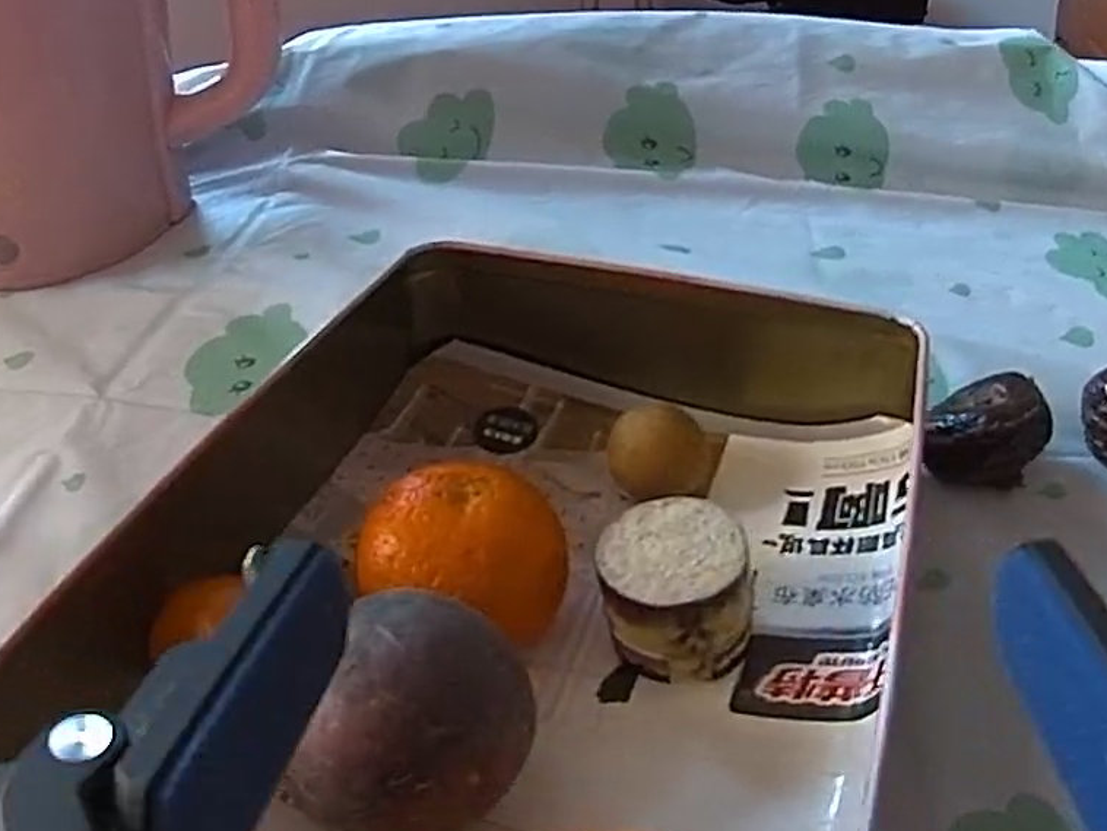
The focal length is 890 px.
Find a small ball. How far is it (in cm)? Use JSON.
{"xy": [657, 450], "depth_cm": 22.1}
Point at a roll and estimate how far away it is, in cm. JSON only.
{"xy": [675, 584], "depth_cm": 17.1}
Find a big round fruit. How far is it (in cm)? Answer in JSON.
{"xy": [416, 713], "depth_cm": 12.5}
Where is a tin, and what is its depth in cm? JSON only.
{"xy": [636, 319], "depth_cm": 25.5}
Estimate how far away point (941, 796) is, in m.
0.155
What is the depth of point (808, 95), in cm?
42.4
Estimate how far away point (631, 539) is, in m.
0.183
